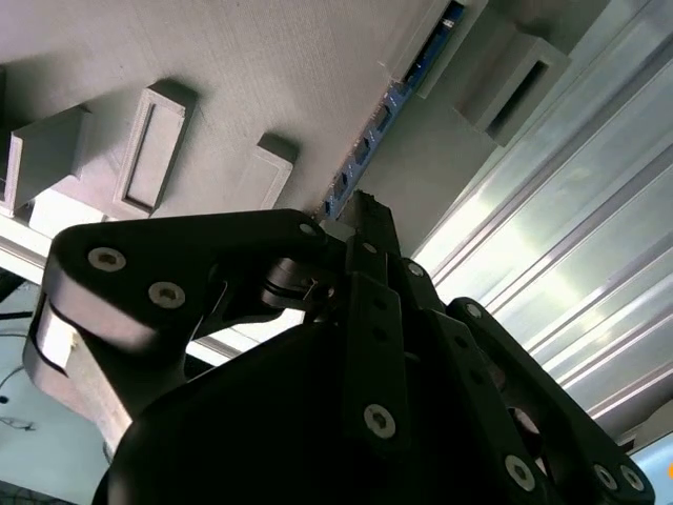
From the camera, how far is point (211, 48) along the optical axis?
0.16 metres

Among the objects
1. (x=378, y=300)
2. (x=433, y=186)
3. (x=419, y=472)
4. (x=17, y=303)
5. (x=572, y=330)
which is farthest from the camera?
(x=17, y=303)

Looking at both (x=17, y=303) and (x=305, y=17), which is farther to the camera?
(x=17, y=303)

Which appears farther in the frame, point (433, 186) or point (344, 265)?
point (433, 186)

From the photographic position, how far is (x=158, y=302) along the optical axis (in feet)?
0.24

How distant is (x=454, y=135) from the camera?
17.6cm

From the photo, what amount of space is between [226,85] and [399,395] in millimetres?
143

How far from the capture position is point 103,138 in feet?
0.60

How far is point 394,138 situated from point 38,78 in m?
0.15

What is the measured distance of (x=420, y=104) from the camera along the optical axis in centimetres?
17.0

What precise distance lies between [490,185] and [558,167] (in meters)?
0.03

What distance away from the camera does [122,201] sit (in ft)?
0.61

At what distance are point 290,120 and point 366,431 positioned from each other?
0.461 feet

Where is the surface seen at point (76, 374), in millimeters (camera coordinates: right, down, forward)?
(-48, 23, 76)

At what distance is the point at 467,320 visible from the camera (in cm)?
12.0

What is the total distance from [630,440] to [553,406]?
9.51 inches

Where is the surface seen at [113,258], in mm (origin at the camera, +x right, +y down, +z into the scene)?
(-42, 2, 78)

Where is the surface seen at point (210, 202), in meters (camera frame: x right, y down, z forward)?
(-0.059, -0.022, 0.197)

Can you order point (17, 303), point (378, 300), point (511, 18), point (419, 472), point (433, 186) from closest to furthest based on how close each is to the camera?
1. point (419, 472)
2. point (378, 300)
3. point (511, 18)
4. point (433, 186)
5. point (17, 303)

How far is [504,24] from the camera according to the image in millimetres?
153

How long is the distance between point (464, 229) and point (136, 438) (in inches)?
7.12

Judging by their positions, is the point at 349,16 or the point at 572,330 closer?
the point at 349,16

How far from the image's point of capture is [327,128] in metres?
0.18
